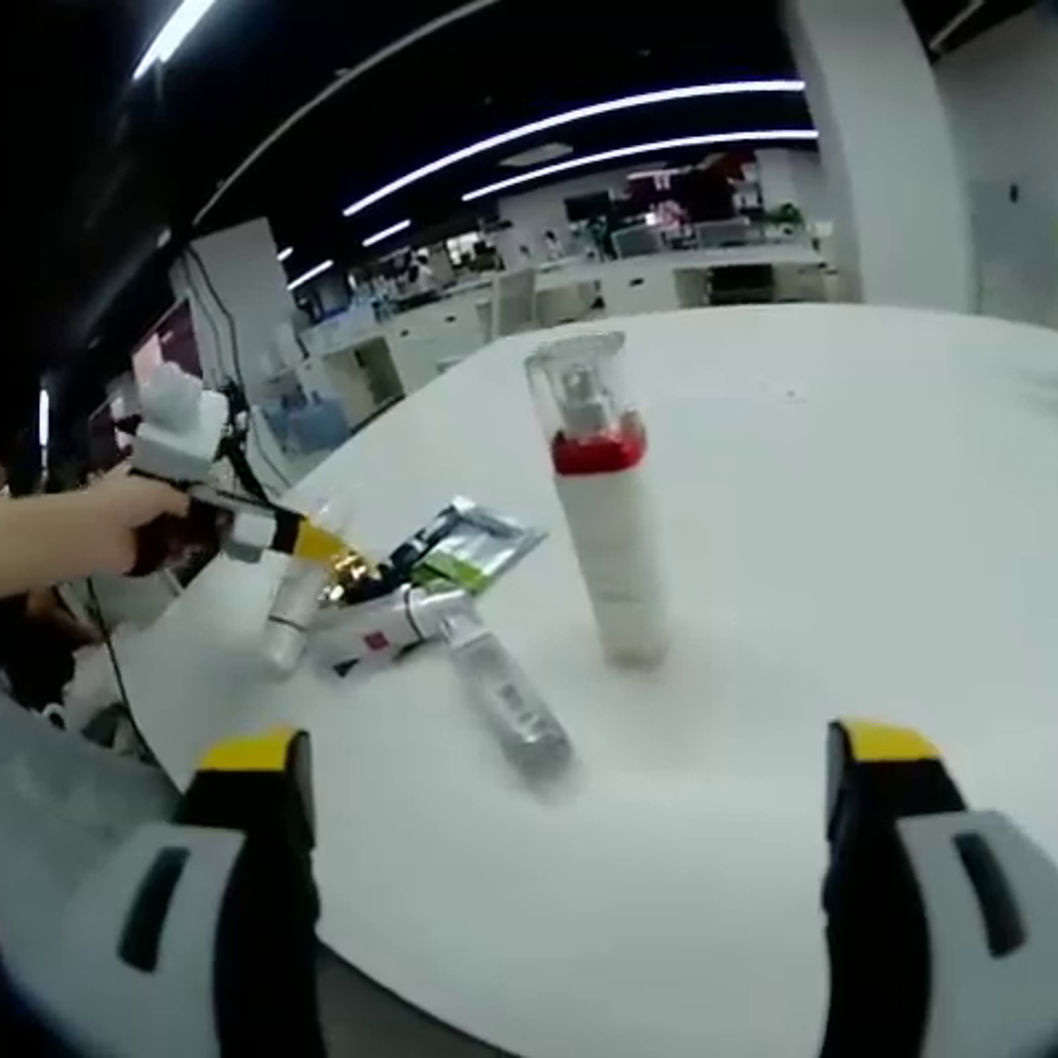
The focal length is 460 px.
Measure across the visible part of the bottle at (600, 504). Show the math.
Physical size ≈ 3.6 cm
Edge pixels: (565, 513), (646, 493)
Size in the image = √((646 - 565)² + (513 - 493)²) = 83 px
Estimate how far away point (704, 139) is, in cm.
394.8
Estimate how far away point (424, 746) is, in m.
0.228
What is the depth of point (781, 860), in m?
0.137
